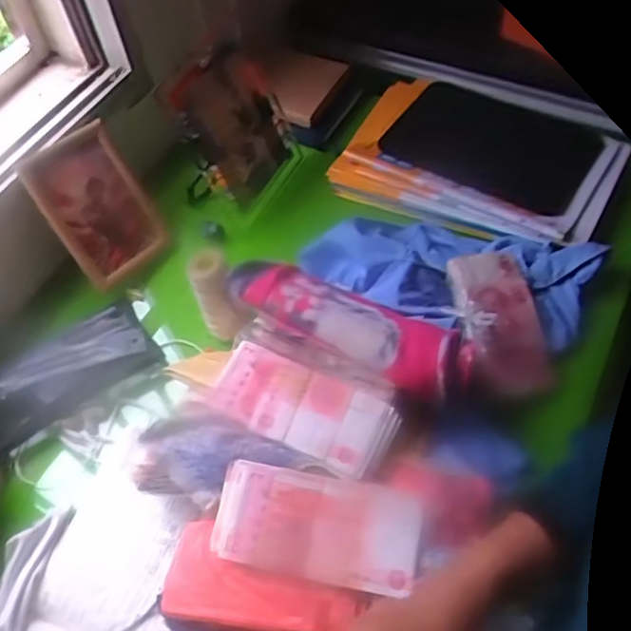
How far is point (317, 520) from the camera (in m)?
0.566
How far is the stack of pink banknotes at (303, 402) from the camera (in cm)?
63.5
